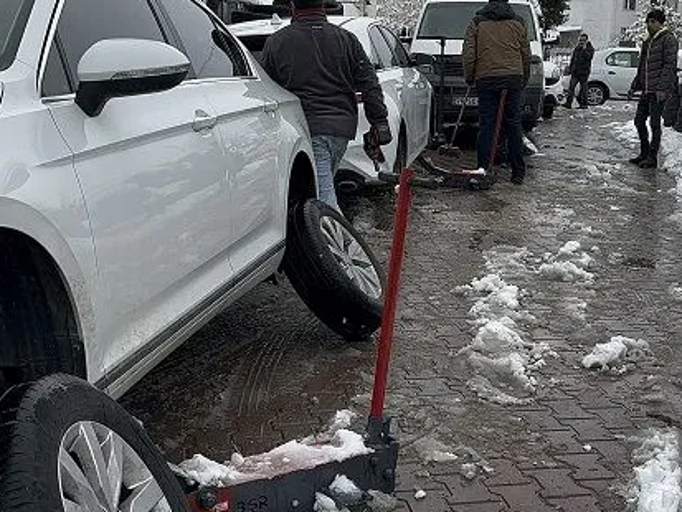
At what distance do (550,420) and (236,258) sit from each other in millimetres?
1526

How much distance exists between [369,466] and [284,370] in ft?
4.78

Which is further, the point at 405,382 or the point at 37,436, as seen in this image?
the point at 405,382

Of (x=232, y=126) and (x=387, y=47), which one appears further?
(x=387, y=47)

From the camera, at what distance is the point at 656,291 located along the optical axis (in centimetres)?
645

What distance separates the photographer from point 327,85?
595 cm

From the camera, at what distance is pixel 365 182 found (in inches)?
300

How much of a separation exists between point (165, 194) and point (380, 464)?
118 centimetres

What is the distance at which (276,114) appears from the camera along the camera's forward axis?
4.77 metres

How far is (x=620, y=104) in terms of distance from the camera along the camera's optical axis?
26.9 meters

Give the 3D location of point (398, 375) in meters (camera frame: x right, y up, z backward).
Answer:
(0.28, -0.58, -4.84)

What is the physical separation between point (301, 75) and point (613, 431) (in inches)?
114

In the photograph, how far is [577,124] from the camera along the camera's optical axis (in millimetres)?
18948

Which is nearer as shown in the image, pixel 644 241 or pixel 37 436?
pixel 37 436

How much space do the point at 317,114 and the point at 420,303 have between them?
50.7 inches

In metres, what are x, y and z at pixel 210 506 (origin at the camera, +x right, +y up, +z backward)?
(-0.40, -0.77, -3.12)

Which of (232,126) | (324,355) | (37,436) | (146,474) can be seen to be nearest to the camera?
(37,436)

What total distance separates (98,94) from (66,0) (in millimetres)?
525

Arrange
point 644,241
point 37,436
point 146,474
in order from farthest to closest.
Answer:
1. point 644,241
2. point 146,474
3. point 37,436

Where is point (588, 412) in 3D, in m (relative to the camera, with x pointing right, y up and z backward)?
(1.11, -0.70, -4.42)

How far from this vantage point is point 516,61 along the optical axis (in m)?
10.0

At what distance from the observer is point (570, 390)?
4.68 metres

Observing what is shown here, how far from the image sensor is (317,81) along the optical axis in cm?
594
